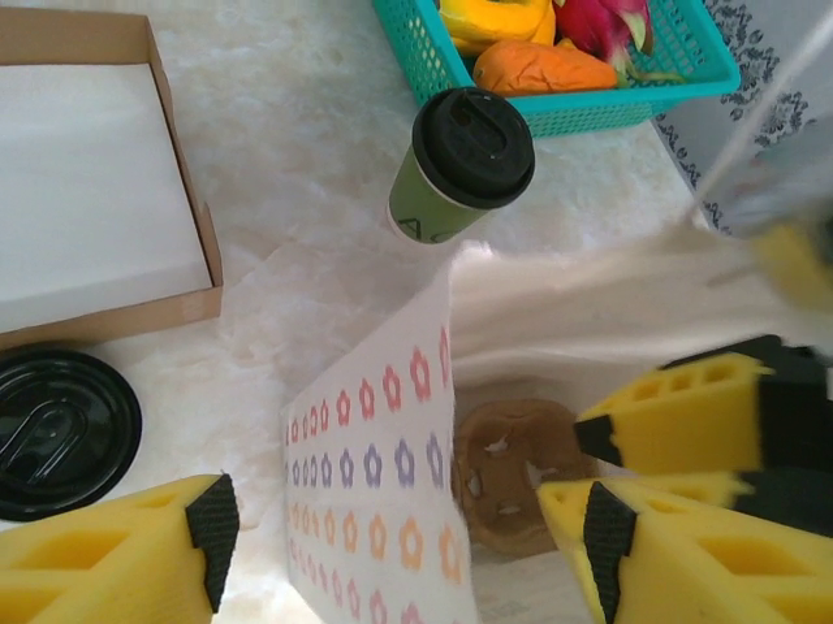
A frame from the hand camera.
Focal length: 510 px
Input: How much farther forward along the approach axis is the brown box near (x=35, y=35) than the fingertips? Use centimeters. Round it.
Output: about 32 cm
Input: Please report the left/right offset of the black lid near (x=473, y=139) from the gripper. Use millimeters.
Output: right by 39 mm
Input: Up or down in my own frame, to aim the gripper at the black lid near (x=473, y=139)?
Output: up
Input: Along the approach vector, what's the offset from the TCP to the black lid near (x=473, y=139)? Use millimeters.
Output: about 276 mm
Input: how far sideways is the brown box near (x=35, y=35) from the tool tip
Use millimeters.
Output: left by 252 mm
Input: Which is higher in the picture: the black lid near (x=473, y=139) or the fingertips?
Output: the black lid near (x=473, y=139)
